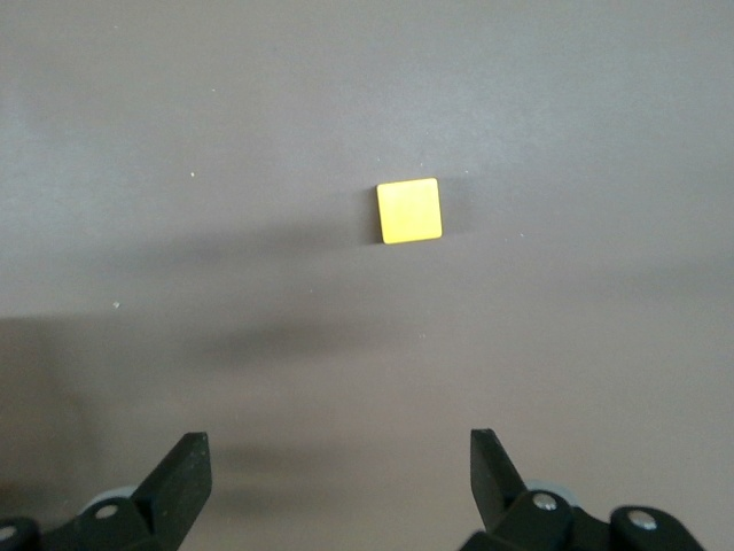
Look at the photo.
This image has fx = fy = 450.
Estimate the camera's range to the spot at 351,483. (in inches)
About 18.3 in.
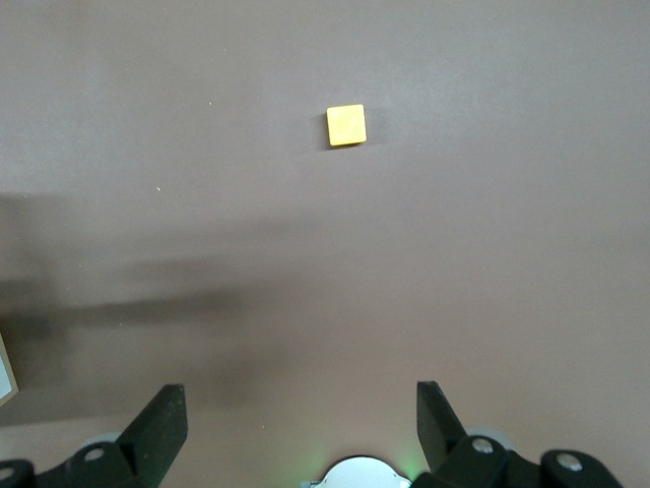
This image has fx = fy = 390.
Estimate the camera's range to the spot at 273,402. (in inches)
About 26.5 in.
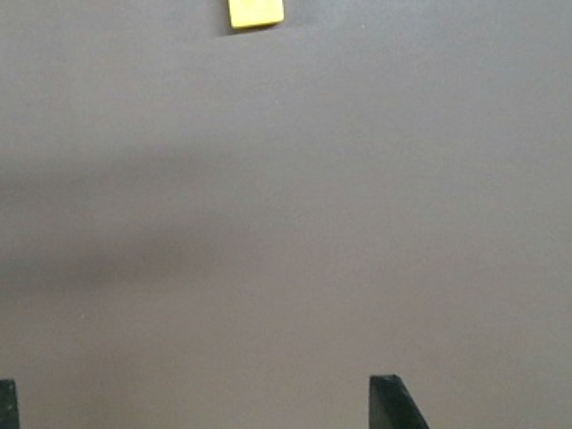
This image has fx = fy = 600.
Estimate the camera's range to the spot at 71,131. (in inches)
About 23.8 in.
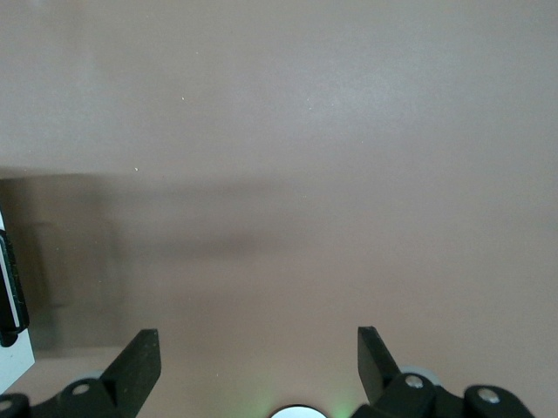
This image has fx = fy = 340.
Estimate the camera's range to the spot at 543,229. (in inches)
About 23.0 in.
